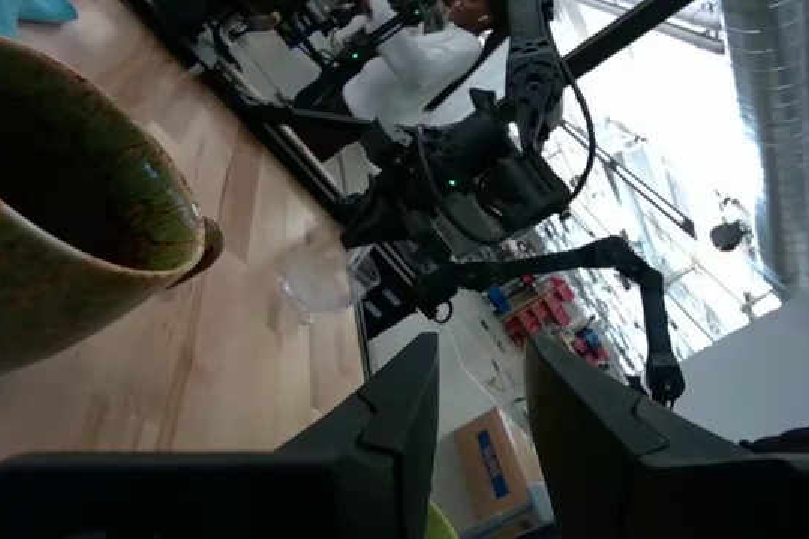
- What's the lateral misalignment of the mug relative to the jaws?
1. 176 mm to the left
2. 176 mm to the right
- 1.
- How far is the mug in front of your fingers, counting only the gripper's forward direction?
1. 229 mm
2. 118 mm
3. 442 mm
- 2.
